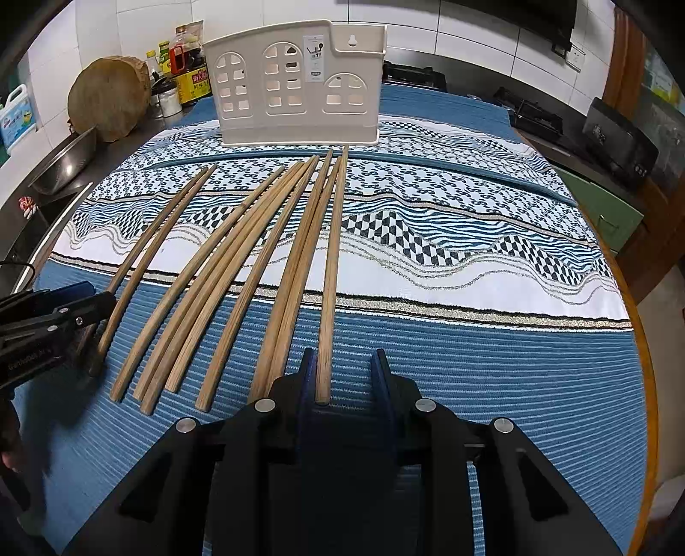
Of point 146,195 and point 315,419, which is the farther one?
point 146,195

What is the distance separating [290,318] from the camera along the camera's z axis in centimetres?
13.9

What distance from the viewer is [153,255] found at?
170 millimetres

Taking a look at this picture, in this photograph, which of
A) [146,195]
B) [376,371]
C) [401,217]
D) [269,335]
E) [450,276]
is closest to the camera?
[376,371]

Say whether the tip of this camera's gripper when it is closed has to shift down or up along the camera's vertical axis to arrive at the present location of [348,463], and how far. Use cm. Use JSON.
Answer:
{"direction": "down", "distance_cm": 4.1}

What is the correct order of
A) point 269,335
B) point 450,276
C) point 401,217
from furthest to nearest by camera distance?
point 401,217 > point 450,276 > point 269,335

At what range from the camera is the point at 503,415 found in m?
0.109

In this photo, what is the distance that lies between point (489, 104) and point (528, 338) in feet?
1.647

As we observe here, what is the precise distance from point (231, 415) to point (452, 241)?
17.8 cm

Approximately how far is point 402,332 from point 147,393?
0.480 ft

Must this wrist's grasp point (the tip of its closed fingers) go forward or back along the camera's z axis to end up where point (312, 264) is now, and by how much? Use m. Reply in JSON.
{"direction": "forward", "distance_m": 0.035}

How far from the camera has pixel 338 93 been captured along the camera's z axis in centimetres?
20.7

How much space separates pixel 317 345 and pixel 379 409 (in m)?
0.045

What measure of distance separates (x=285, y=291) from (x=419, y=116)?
367mm

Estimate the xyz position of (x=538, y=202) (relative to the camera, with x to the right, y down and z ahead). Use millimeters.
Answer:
(212, -95, 213)

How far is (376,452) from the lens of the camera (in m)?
0.103

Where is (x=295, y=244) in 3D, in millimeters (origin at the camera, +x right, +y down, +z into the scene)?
(-31, -30, 170)

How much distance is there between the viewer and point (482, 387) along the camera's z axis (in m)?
0.118

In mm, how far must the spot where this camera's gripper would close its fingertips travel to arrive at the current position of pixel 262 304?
58

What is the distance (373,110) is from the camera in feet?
0.729

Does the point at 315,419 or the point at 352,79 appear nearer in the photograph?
the point at 315,419

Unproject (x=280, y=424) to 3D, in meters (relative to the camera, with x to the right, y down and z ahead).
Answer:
(-0.019, 0.041, 0.072)

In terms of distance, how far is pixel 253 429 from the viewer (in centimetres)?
6.7

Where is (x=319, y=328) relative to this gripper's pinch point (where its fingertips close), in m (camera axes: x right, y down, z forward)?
(-0.013, -0.017, 0.010)

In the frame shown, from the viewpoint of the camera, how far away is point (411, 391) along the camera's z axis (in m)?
0.090

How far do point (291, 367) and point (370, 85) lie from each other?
255mm

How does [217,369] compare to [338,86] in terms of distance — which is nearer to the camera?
[217,369]
